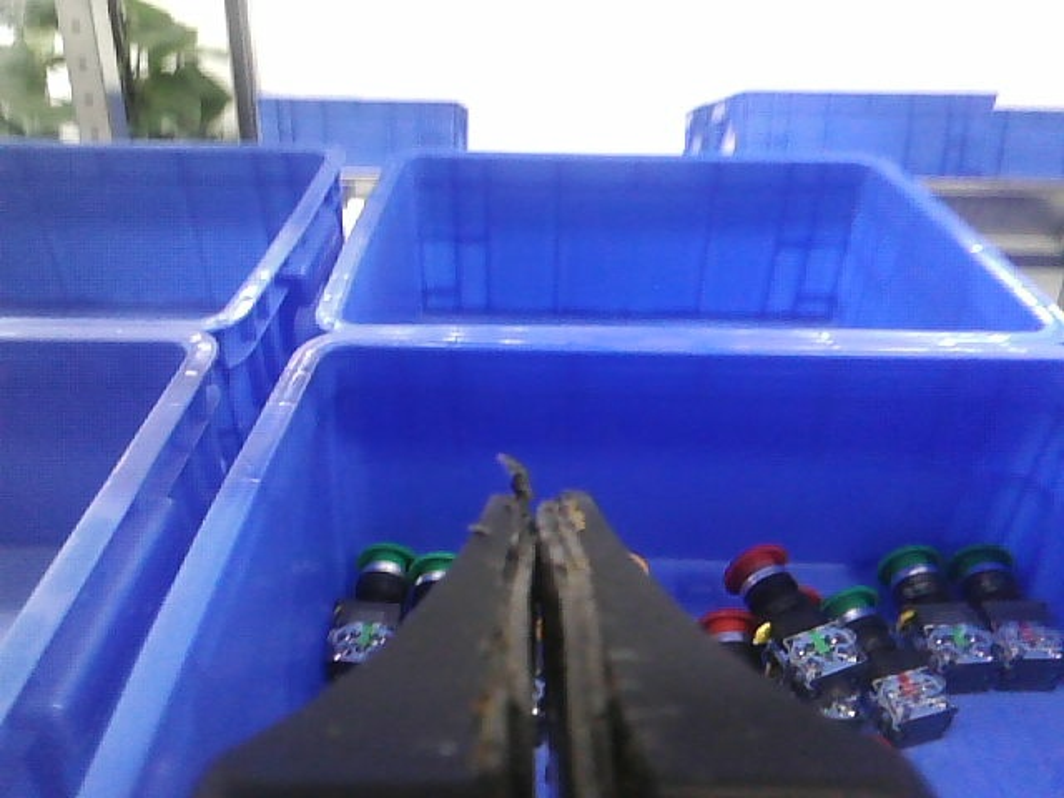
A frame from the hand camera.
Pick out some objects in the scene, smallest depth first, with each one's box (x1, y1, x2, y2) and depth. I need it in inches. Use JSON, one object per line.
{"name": "black bottle with green cap", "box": [821, 585, 956, 746], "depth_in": 16.0}
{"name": "black bottle with green cap", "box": [949, 544, 1064, 690], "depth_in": 17.0}
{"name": "black bottle with green cap", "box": [878, 545, 999, 693], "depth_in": 17.1}
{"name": "black bottle with green cap", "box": [328, 542, 416, 677], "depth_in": 17.2}
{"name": "blue plastic bin", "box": [80, 326, 1064, 798], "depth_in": 18.2}
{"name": "black bottle with green cap", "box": [407, 552, 456, 612], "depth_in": 18.3}
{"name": "blue plastic bin", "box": [0, 331, 226, 796], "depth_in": 18.4}
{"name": "blue plastic bin", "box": [0, 145, 342, 442], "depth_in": 28.7}
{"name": "blue plastic bin", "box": [318, 155, 1061, 341], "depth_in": 29.1}
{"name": "blue plastic bin", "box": [685, 91, 1064, 178], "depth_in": 55.8}
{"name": "blue plastic bin", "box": [258, 96, 467, 170], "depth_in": 66.2}

